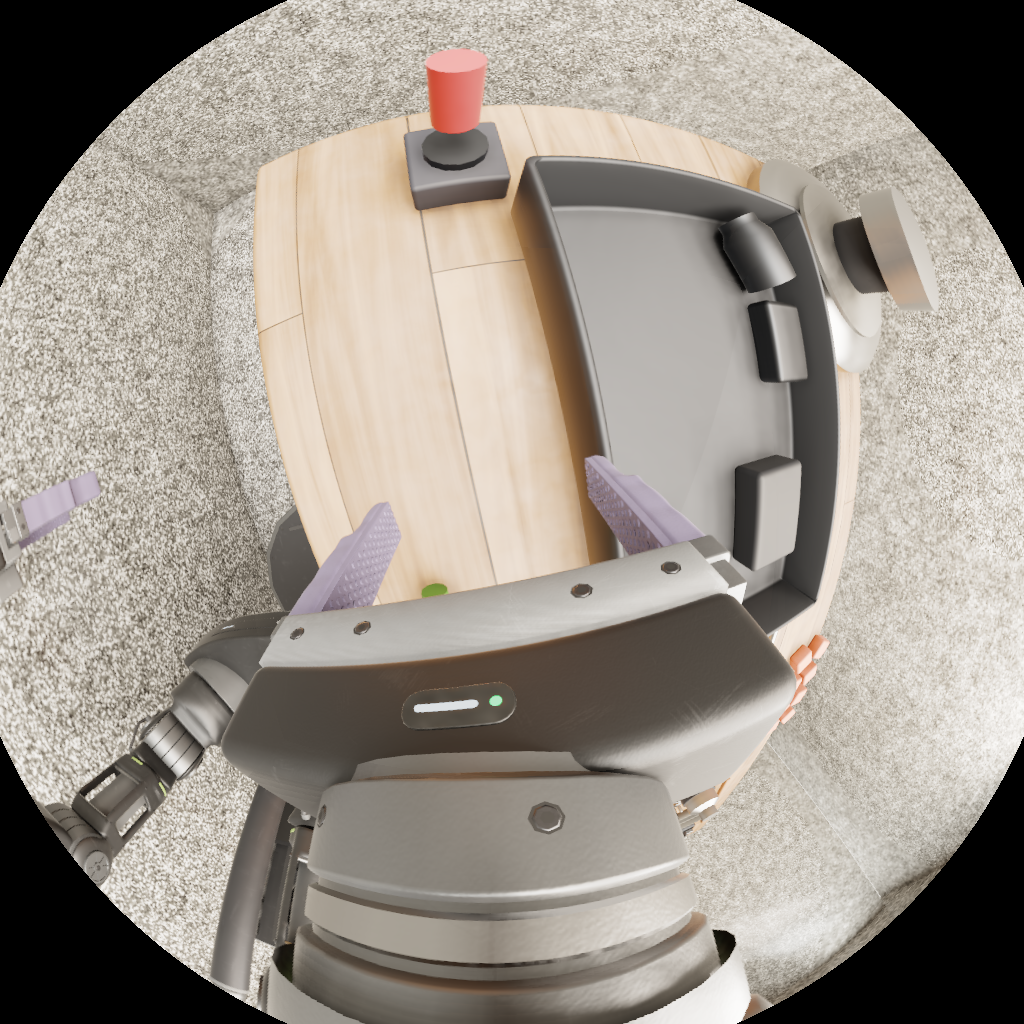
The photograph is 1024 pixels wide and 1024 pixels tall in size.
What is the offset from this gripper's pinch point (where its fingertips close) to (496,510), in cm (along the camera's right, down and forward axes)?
(-0.2, 0.6, 14.3)

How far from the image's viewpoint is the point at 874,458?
1.069 m

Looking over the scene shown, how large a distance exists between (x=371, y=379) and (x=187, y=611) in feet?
3.050

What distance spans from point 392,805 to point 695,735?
0.040m

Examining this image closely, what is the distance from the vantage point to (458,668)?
5.5cm

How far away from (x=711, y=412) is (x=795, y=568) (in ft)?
0.977

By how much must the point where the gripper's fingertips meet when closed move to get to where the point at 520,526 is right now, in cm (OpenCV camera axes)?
(2.1, 2.2, 15.1)

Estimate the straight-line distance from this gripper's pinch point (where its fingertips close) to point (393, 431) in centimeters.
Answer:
15.8

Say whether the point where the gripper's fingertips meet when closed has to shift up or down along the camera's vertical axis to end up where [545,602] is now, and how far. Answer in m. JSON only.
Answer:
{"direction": "down", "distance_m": 0.026}

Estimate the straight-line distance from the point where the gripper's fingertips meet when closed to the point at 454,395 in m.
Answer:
0.148

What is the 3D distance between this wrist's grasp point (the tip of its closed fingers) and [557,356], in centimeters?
15.5

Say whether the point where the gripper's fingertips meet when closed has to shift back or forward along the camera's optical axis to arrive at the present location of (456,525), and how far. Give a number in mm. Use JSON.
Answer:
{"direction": "forward", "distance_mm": 142}

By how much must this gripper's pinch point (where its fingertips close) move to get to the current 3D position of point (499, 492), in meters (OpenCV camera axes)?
(0.001, -0.011, 0.138)

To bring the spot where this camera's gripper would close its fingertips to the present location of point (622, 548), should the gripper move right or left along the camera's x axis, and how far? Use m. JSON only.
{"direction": "right", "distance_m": 0.101}

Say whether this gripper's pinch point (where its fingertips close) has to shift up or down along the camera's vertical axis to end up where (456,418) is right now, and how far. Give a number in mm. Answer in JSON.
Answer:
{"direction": "up", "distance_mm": 78}

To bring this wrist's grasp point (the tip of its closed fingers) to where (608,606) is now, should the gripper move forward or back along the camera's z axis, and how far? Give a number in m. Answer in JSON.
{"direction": "back", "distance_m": 0.123}

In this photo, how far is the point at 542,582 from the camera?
0.074 m

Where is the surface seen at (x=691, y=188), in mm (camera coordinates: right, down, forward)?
(173, -313, 183)

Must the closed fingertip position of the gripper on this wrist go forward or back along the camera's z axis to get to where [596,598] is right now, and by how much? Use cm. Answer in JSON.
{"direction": "back", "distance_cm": 12.0}

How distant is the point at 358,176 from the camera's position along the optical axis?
0.644 ft
